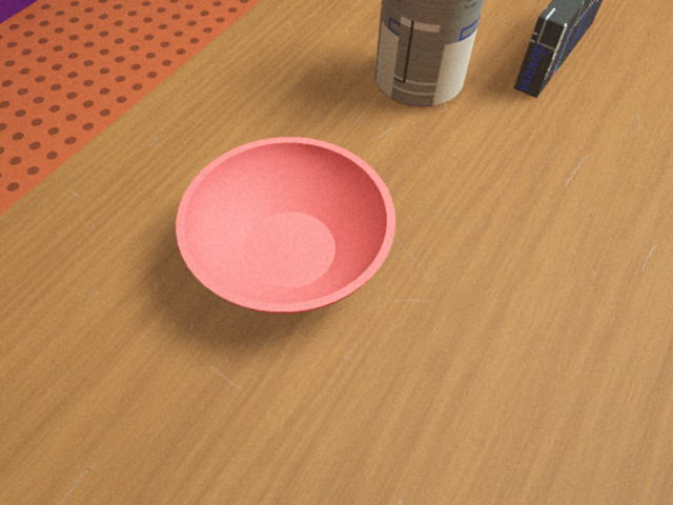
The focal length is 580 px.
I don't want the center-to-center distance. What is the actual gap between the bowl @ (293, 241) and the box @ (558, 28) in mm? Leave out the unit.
161
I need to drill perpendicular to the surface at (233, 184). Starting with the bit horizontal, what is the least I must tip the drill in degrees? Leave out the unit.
40
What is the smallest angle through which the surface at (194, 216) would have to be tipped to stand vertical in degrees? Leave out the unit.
27
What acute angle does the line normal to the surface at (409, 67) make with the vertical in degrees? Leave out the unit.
90
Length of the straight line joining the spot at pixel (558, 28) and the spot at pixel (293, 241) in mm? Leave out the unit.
224
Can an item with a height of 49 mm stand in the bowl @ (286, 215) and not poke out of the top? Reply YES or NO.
NO
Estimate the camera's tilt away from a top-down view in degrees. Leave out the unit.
34
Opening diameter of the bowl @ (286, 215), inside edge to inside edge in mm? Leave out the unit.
109
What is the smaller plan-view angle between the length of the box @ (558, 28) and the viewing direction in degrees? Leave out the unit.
33
